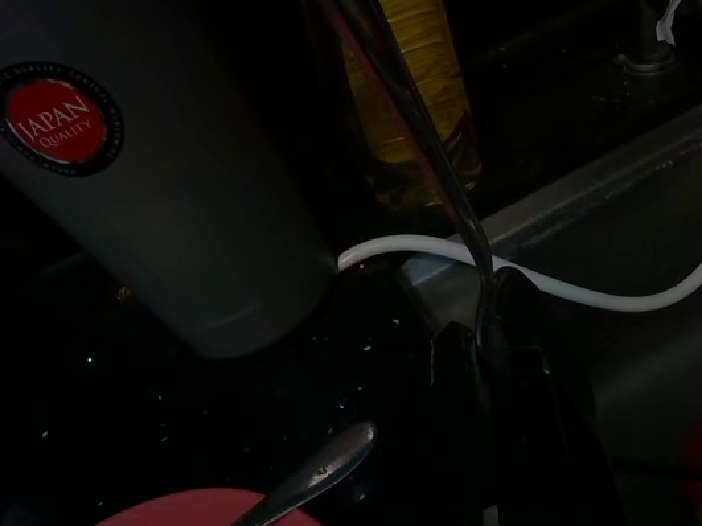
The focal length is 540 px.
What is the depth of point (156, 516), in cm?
21.8
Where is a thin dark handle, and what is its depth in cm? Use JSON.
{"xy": [395, 95], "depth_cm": 6.6}
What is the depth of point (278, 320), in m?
0.31
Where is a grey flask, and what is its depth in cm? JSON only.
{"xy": [157, 147], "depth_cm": 24.0}
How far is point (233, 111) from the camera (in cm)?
26.3
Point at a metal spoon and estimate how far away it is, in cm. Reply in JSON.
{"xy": [284, 489], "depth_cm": 22.2}
